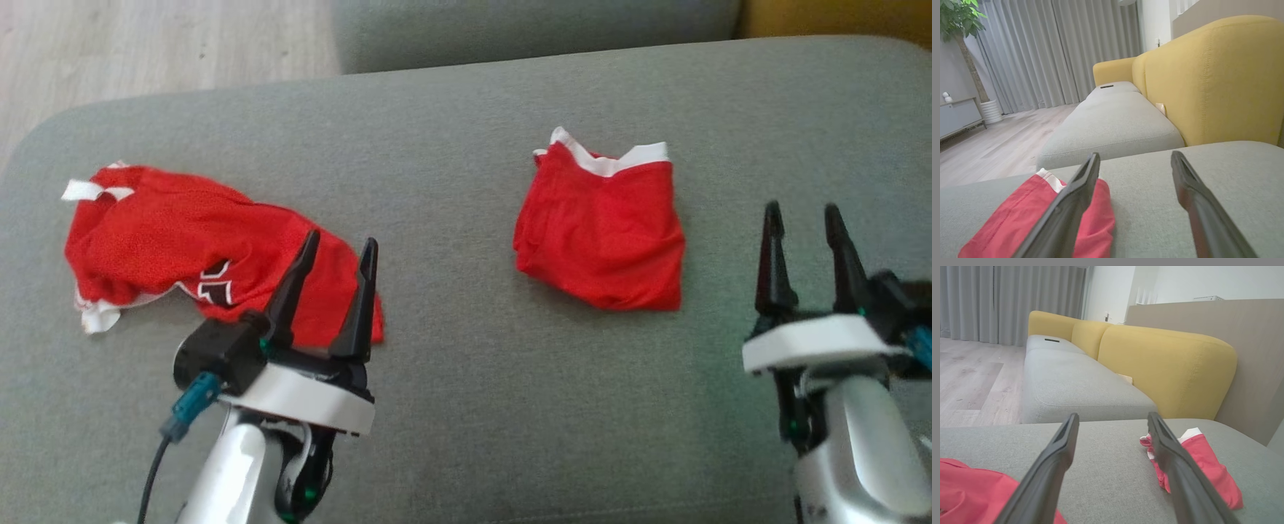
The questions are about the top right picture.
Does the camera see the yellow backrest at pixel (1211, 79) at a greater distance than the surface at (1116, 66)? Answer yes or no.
no
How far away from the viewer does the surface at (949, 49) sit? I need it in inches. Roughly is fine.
115 in
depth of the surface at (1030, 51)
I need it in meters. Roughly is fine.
3.58 m
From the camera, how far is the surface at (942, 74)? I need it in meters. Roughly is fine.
2.75 m
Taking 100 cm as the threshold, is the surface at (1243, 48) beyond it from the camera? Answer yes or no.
no
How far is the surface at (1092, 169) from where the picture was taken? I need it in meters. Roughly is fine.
0.10 m
